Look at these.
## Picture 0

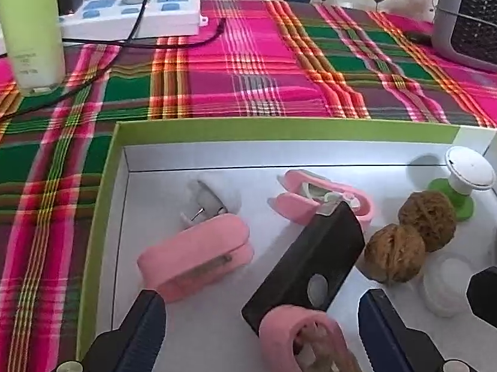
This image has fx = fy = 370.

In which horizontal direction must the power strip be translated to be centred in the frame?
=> right
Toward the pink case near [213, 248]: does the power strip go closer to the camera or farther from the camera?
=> closer
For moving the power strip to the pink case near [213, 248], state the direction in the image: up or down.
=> down
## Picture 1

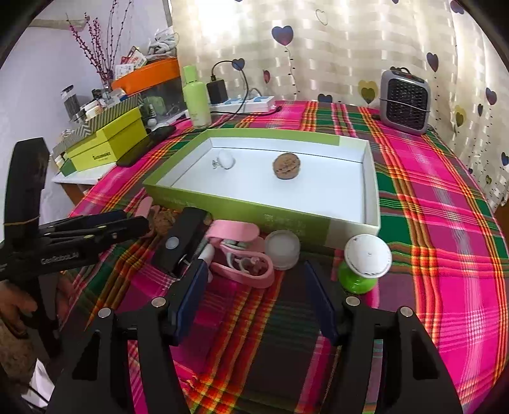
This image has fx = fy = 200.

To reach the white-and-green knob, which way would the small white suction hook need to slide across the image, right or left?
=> right
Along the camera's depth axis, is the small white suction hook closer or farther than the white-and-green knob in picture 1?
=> farther
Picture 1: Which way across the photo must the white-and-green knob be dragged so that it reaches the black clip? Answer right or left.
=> left
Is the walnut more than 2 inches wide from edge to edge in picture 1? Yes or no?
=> no
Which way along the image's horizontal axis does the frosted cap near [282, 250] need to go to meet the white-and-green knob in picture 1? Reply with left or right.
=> right
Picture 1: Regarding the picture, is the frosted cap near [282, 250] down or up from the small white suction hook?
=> down
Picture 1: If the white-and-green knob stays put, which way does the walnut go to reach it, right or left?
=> right
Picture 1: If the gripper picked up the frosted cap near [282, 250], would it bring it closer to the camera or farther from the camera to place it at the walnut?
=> farther
